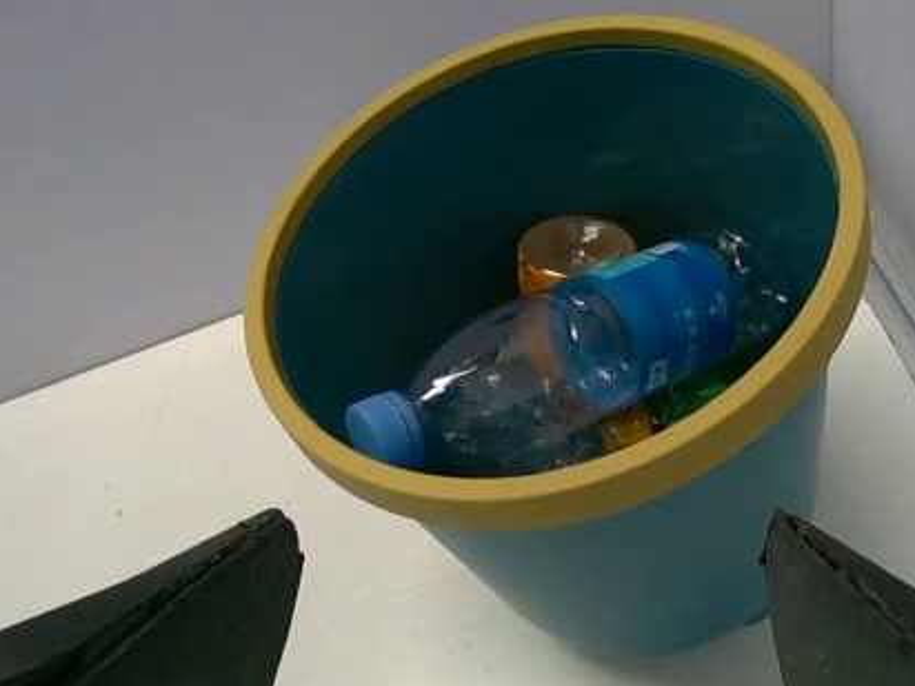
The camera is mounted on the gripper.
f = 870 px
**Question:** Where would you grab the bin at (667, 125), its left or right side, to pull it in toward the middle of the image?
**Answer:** Left

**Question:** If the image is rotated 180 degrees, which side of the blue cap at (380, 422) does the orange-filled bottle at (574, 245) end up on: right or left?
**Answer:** Left

